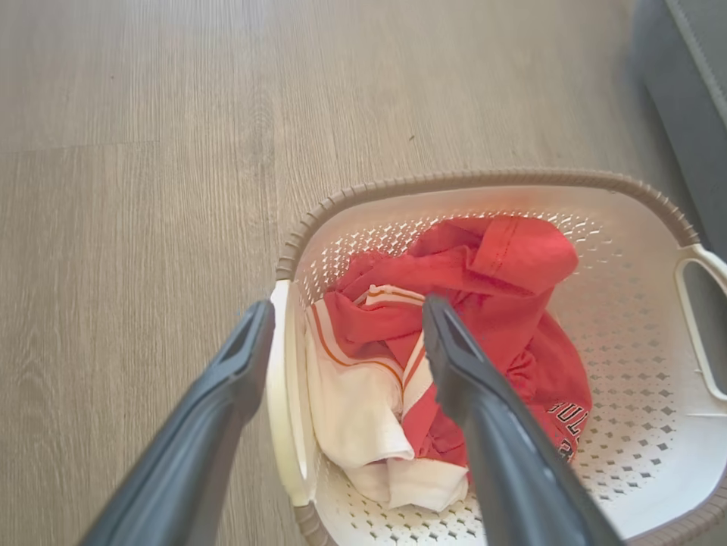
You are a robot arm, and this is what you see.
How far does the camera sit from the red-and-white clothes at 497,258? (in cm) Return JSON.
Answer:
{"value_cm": 25.2}
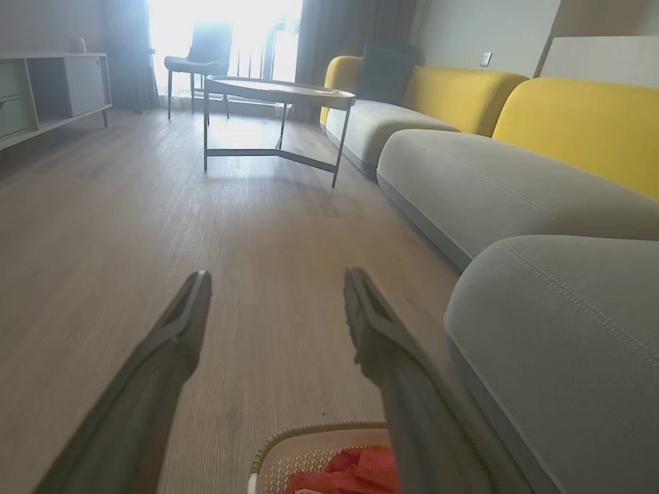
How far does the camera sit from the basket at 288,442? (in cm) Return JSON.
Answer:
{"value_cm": 44.2}
